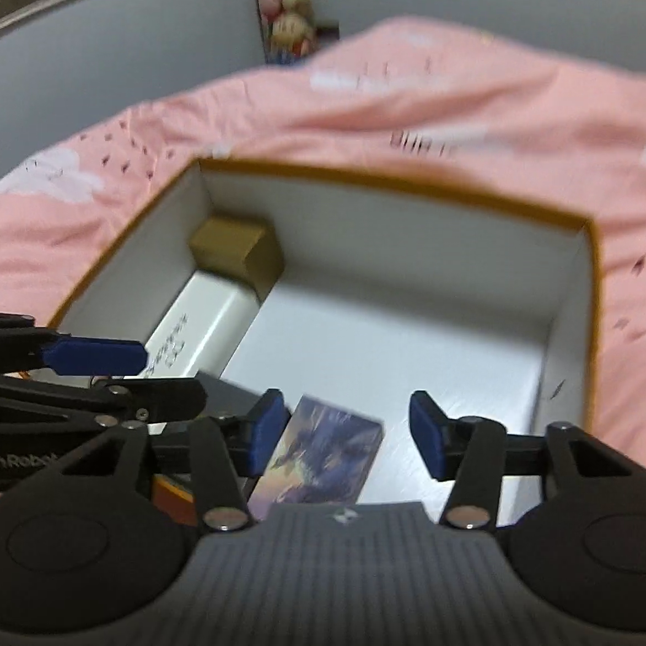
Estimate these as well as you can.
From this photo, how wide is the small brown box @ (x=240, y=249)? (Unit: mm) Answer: 51 millimeters
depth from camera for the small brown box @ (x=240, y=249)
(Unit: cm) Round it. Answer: 31 centimeters
